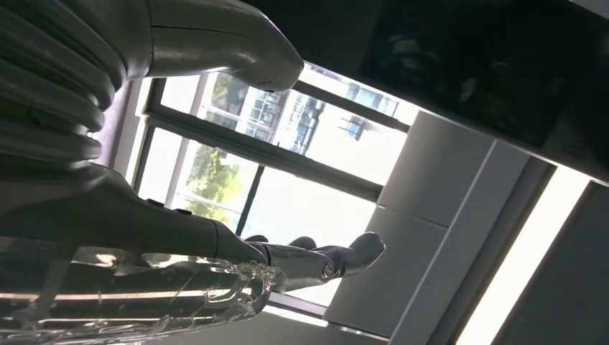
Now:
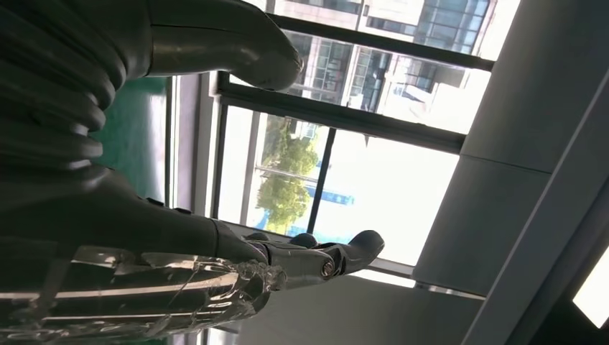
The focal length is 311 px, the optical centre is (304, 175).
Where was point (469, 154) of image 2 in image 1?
[384, 203]
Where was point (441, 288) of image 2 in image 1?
[351, 329]
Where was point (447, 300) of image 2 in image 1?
[356, 338]
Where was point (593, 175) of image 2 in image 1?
[478, 232]
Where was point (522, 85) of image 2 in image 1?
[430, 150]
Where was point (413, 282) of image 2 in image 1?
[325, 322]
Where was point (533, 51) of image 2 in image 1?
[439, 123]
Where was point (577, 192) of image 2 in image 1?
[466, 246]
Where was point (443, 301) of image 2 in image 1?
[353, 339]
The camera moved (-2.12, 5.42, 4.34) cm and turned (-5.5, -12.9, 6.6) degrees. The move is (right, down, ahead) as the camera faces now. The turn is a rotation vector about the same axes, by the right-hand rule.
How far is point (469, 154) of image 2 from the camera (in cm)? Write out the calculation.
In image 1: (384, 203)
Lens distortion: small
With the camera's turn undone = (384, 203) rotated by (5.5, 12.9, -6.6) degrees = (465, 160)
Shift in y = 160 - 154 = 6 px, too small to triangulate
Depth by eye: about 271.4 cm
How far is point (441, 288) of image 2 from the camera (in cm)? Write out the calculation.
In image 1: (351, 329)
Lens distortion: small
With the camera's turn undone = (351, 329) rotated by (5.5, 12.9, -6.6) degrees = (439, 292)
Shift in y = 292 - 288 = 4 px, too small to triangulate
Depth by eye: about 321.6 cm
